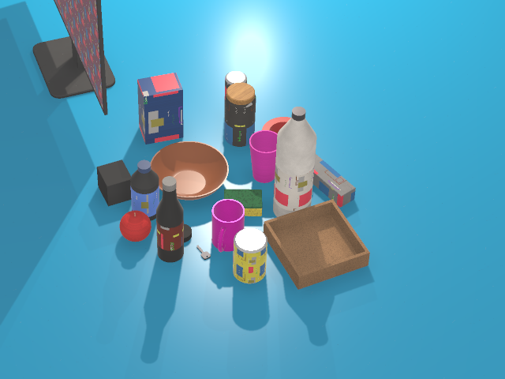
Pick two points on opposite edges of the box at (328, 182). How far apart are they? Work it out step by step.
Actual size ≈ 5.8 cm
Endpoints: (321, 191), (338, 173)
Size in the image = √((338 − 321)² + (191 − 173)²) = 25 px
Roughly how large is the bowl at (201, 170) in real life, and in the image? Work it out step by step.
Actual size ≈ 17.6 cm
Endpoints: (154, 170), (228, 170)
Size in the image = 228 − 154 = 74 px
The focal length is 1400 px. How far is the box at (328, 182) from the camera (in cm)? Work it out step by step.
Distance from the camera = focal length × actual size / size in the image = 1400 × 5.8 / 25 = 324.8 cm
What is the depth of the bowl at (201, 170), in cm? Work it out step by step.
Distance from the camera = focal length × actual size / size in the image = 1400 × 17.6 / 74 = 333.0 cm
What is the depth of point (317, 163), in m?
3.314
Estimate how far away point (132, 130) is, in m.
3.430
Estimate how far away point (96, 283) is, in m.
3.088
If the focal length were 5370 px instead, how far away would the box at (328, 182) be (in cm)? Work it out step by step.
Distance from the camera = focal length × actual size / size in the image = 5370 × 5.8 / 25 = 1245.8 cm
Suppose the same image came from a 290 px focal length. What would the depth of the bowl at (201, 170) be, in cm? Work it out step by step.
Distance from the camera = focal length × actual size / size in the image = 290 × 17.6 / 74 = 69.0 cm
